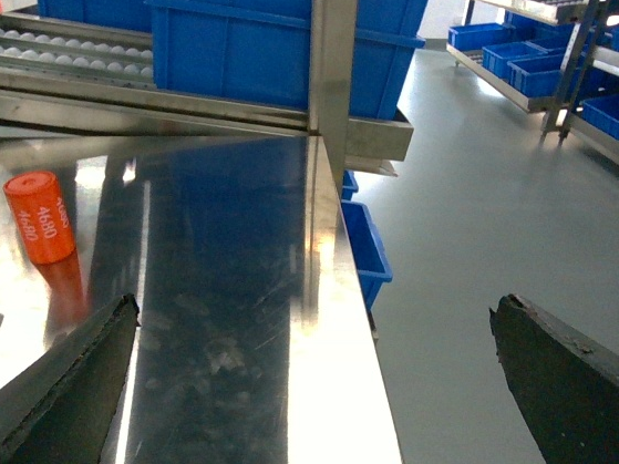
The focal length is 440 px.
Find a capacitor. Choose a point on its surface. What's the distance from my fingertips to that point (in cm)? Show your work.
Where the fingertips would meet: at (312, 306), depth ≈ 10.1 cm
Capacitor: at (43, 218), depth ≈ 42.4 cm
Forward = object depth - fingertip depth = 42.4 - 10.1 = 32.3 cm
Right of the fingertips ≈ -23.0 cm
Down from the fingertips ≈ -1.1 cm
Straight-line distance = sqrt(forward^2 + right^2 + down^2) = sqrt(32.3^2 + (-23.0)^2 + (-1.1)^2) = 39.7 cm
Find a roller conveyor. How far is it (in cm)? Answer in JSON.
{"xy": [53, 42], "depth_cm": 106.6}
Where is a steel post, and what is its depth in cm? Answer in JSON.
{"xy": [338, 42], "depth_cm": 67.8}
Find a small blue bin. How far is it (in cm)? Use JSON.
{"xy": [367, 254], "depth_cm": 122.1}
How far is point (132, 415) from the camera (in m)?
0.305
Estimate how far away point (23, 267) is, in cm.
44.4
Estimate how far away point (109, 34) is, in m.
1.140
